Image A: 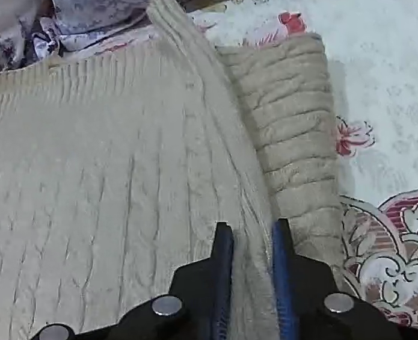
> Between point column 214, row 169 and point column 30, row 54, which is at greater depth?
point column 30, row 54
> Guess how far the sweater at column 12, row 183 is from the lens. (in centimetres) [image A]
19.3cm
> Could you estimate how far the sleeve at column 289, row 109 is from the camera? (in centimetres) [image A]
15.8cm
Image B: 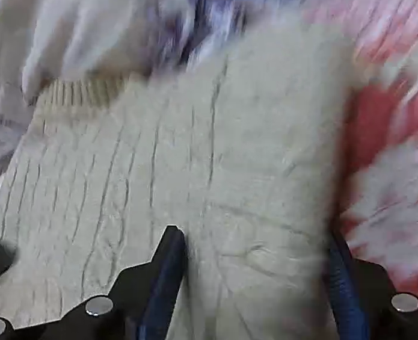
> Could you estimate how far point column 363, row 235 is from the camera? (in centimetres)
13.3cm
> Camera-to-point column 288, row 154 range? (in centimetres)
13.1cm
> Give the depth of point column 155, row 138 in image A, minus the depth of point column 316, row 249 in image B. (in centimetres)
6.4cm
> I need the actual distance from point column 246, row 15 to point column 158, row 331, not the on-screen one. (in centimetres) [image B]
20.5cm
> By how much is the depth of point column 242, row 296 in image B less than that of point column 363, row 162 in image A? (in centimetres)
4.1cm
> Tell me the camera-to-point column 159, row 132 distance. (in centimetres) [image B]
18.3cm
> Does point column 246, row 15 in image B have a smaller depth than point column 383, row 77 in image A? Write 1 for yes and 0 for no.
0
